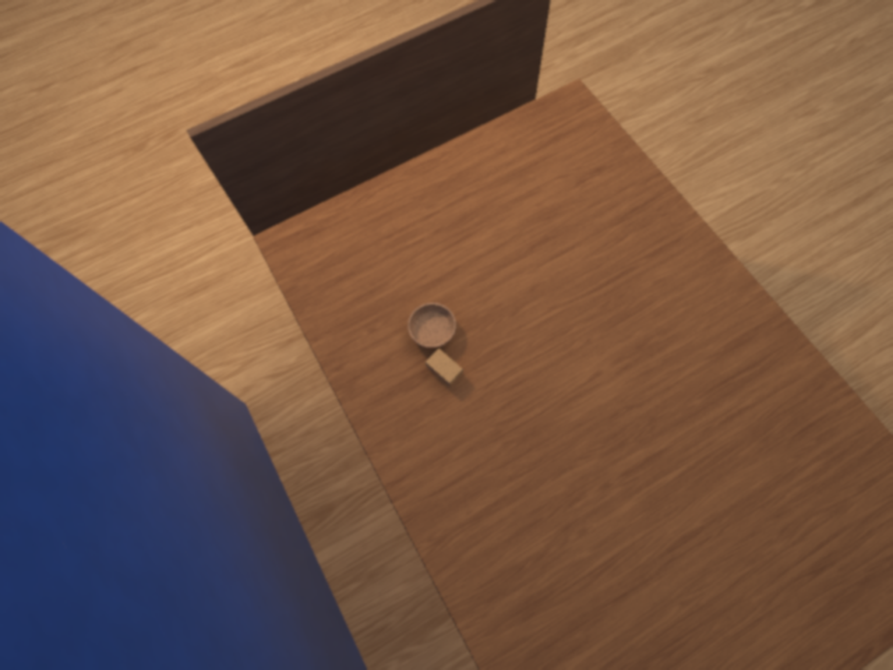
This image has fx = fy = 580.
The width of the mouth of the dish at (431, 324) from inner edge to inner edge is 8.1 centimeters.
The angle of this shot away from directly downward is 22°.
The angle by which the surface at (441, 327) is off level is 1°.
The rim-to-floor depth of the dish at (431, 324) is 1.7 centimeters.
